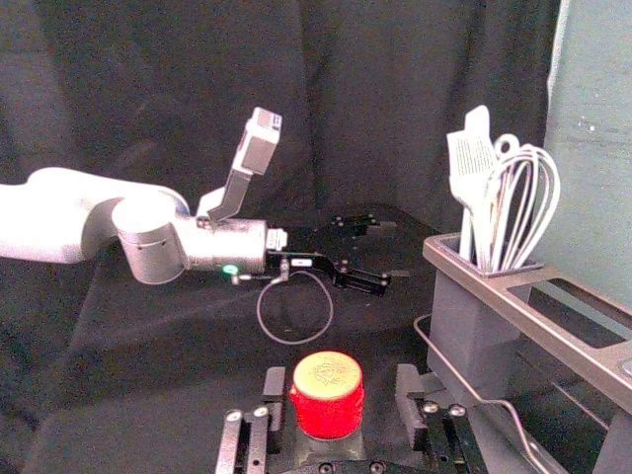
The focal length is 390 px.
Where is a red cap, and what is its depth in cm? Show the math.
Position in the image: (328, 390)
Opposite edges: (327, 352), (327, 438)
Size in the image = 438 − 352 = 86 px
Real size ≈ 3.5 cm
Depth = focal length × real size ÷ size in the image = 390 × 3.5 ÷ 86 = 15.9 cm
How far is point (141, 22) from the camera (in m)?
0.663
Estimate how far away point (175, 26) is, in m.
0.674
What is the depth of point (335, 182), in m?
0.872
